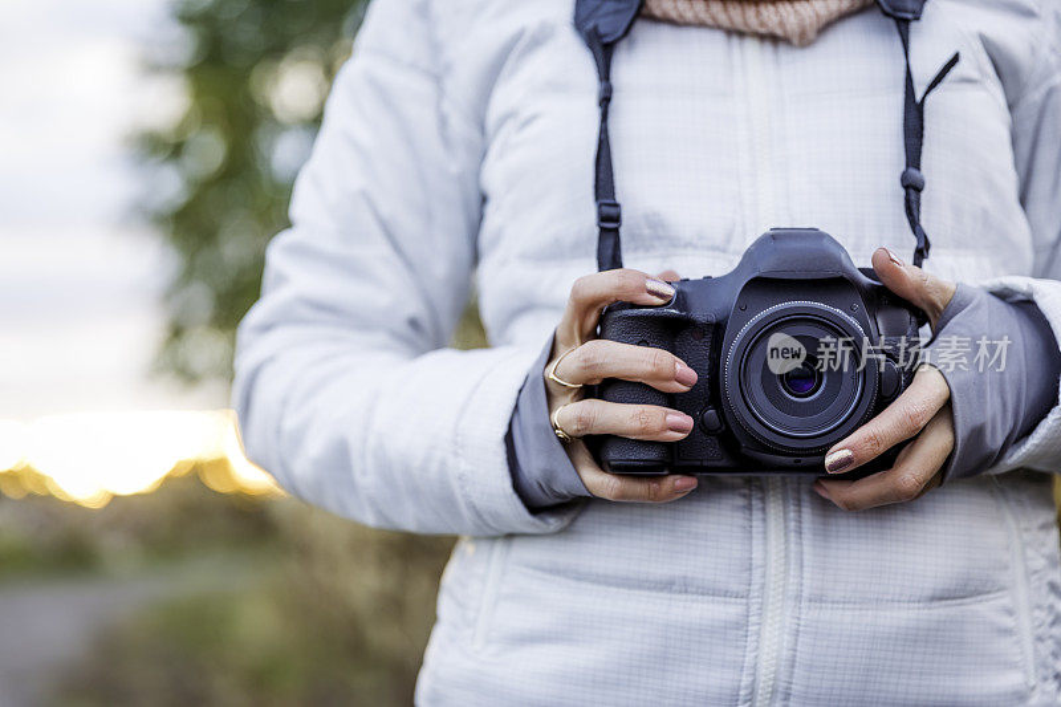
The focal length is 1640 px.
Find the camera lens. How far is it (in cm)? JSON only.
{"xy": [799, 377], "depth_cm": 74.7}
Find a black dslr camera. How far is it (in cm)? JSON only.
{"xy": [768, 361], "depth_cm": 74.1}
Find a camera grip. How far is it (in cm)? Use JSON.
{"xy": [633, 395], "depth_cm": 75.0}
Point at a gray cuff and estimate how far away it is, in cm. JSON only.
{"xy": [539, 447], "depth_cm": 76.9}
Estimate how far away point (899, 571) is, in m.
0.763
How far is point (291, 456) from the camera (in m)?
0.868
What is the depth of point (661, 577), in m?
0.768
